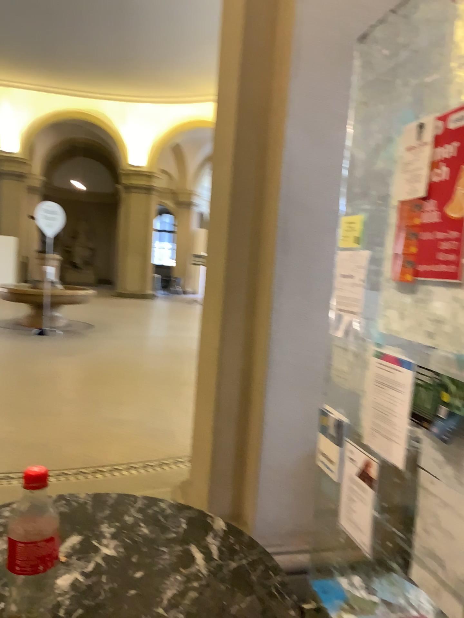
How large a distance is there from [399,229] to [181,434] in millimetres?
3458

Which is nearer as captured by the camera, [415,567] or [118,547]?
[118,547]

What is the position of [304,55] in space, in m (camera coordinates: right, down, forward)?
(0.33, -1.11, 2.31)

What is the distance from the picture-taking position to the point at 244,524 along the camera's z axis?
97.7 inches

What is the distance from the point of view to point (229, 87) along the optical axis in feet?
8.41

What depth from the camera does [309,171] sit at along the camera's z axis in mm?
2373

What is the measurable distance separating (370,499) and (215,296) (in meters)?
1.34

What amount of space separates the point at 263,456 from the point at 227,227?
3.68 ft

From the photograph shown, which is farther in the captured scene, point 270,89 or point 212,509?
point 212,509

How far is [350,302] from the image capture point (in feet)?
5.72

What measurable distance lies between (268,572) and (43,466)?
3.39 meters

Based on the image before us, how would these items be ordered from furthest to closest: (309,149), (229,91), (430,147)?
(229,91), (309,149), (430,147)

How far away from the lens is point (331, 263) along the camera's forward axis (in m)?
2.43

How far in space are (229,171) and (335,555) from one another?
6.30ft

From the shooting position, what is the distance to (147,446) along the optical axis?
423 cm

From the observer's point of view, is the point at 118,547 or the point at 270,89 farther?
the point at 270,89

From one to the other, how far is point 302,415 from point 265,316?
508 mm

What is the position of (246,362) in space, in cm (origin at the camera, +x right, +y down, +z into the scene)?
(8, 30, 256)

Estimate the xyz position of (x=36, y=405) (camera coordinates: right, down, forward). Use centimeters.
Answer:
(-184, 98, 485)

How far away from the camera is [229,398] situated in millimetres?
2576

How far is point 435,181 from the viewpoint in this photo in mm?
1301

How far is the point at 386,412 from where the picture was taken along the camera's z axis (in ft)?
4.82

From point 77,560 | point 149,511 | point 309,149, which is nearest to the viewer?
point 77,560
